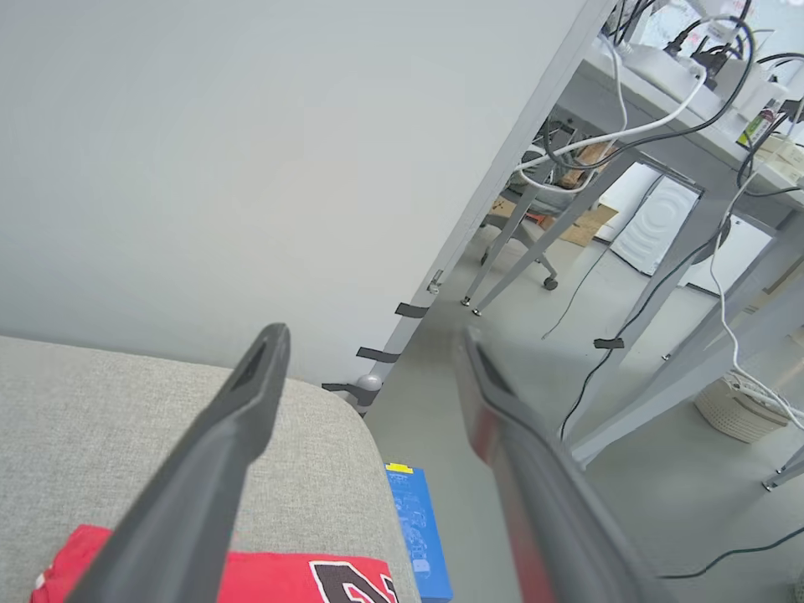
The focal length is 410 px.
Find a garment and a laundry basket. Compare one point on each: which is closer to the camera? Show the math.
Garment: at (266, 576), depth ~ 26.3 cm
Laundry basket: at (746, 420), depth ~ 144.1 cm
Compare the depths: 26.3 < 144.1
Answer: garment
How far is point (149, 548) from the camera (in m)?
0.05
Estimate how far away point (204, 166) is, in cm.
42.5
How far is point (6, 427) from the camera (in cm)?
27.0
